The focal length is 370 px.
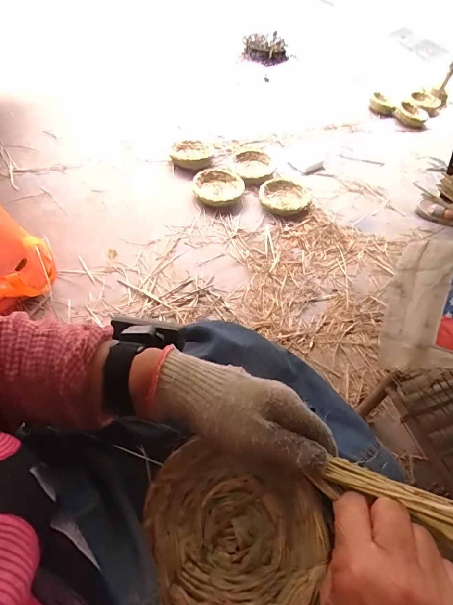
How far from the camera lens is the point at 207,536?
29.0 centimetres

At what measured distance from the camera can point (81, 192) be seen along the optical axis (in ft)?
4.380

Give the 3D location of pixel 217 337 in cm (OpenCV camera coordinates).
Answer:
(-1.1, 4.1, 42.3)

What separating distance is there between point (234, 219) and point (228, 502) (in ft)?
3.693

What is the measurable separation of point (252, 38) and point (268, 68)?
0.585 feet

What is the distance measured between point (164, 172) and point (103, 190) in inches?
9.62

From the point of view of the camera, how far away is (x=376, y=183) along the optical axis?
5.092 feet

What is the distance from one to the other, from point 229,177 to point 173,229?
34.2cm

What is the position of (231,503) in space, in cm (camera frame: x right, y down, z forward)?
(0.4, 16.4, 30.1)

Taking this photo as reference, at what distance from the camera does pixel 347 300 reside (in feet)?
3.639

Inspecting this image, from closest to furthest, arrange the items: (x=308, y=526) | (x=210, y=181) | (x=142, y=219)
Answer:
(x=308, y=526)
(x=142, y=219)
(x=210, y=181)

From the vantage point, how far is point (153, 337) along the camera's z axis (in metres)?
0.330

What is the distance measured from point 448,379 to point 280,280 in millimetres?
538

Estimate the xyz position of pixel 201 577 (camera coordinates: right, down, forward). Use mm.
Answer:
(-19, 208, 278)

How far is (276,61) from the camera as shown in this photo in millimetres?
2144

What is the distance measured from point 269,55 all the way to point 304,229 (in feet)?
4.677

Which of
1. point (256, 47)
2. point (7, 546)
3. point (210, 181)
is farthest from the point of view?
point (256, 47)

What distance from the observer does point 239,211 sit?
1348 mm

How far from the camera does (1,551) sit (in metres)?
0.191

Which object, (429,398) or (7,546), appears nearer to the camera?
(7,546)

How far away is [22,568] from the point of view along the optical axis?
19.6 cm

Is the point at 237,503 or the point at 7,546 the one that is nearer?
the point at 7,546
